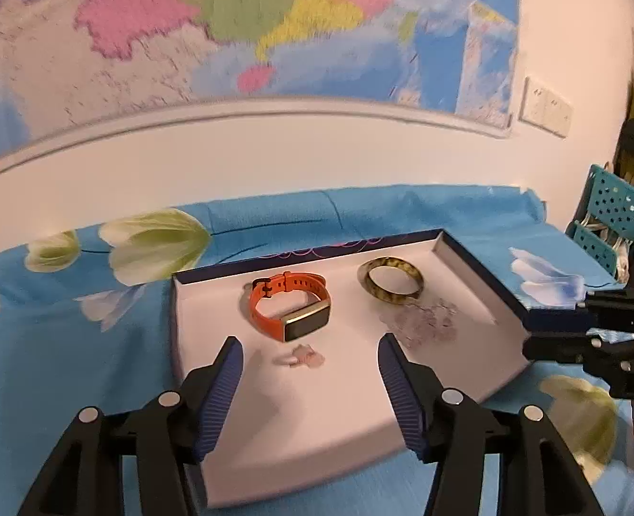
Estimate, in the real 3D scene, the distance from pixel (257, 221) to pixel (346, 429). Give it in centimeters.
22.6

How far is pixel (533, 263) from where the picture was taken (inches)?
13.5

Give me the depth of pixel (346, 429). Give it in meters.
0.167

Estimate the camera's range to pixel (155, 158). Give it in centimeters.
25.3

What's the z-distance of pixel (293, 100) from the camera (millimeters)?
273

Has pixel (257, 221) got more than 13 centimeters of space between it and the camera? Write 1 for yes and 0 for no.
1

